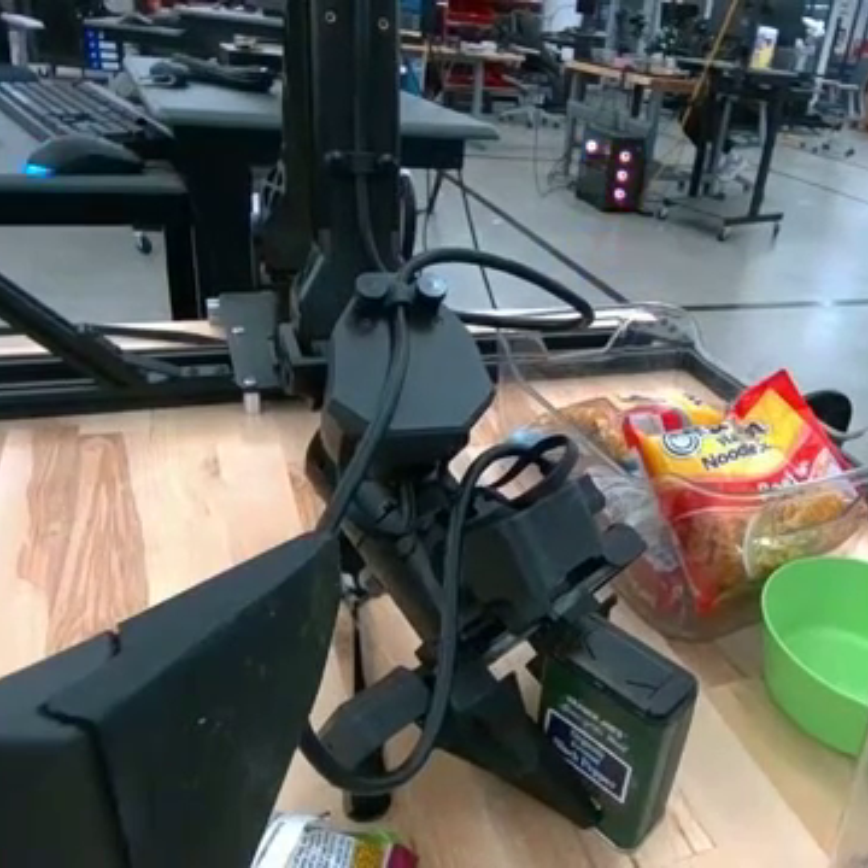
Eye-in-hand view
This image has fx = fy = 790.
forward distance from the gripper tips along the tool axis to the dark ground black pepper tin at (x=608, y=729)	15cm
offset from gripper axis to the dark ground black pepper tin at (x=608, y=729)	1cm right and 16cm down
